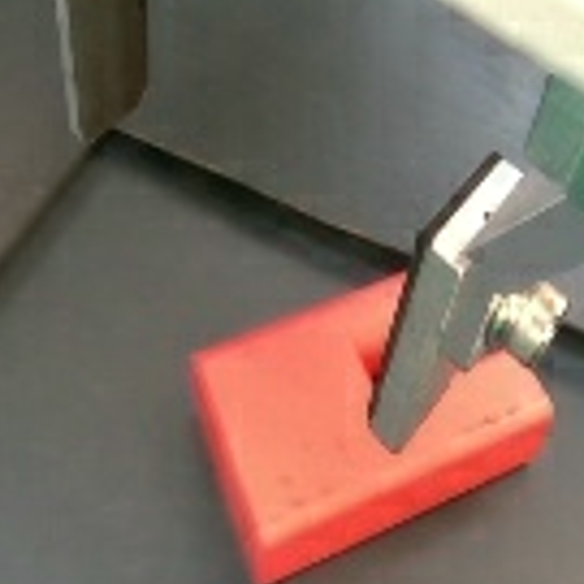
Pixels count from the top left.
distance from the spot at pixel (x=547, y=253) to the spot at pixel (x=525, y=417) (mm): 121
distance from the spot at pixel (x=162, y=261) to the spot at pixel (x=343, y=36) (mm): 99
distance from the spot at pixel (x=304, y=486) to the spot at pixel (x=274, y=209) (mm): 122
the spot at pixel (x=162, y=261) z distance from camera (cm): 27.8
